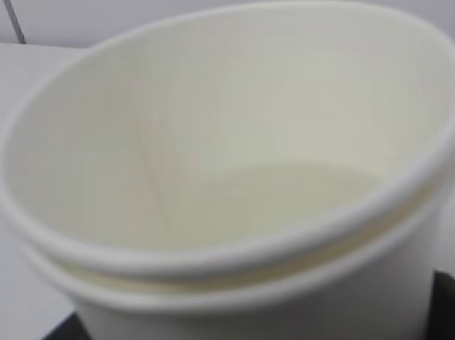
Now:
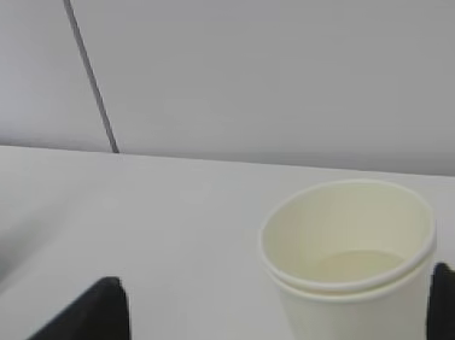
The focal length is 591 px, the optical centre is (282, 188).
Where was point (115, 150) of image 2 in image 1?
[21, 39]
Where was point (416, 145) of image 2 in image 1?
[436, 29]
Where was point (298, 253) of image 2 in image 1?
[145, 164]
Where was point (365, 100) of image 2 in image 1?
out of view
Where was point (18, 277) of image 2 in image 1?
out of view
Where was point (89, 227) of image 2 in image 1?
out of view
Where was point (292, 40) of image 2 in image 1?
out of view
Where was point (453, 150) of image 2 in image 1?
out of view
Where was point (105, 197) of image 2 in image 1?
out of view
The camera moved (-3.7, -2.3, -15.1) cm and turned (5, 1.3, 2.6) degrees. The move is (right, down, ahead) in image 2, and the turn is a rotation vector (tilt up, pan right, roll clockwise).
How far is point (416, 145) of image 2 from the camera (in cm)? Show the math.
In image 1: (436, 29)
Lens distortion: small
Corrected for the turn = (436, 29) rotated by (-5, -1.3, -2.6) degrees = (413, 78)
Shift in y = 78 − 145 = -67 px
Pixels from centre = 78 − 188 = -110 px
Depth = (focal length × move down − pixels from centre × move ahead) ÷ shift = (591 × (-2.3) − (-110) × (-15.1)) ÷ (-67) = (-1359.3 − 1661) ÷ (-67) = -3020.3 ÷ (-67) = 45.1 cm
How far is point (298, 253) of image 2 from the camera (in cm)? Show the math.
In image 1: (145, 164)
Lens distortion: small
Corrected for the turn = (145, 164) rotated by (-5, -1.3, -2.6) degrees = (131, 222)
Shift in x = 131 − 298 = -167 px
Pixels from centre = 131 − 282 = -151 px
Depth = (focal length × move right − pixels from centre × move ahead) ÷ shift = (591 × (-3.7) − (-151) × (-15.1)) ÷ (-167) = (-2186.7 − 2280.1) ÷ (-167) = -4466.8 ÷ (-167) = 26.7 cm
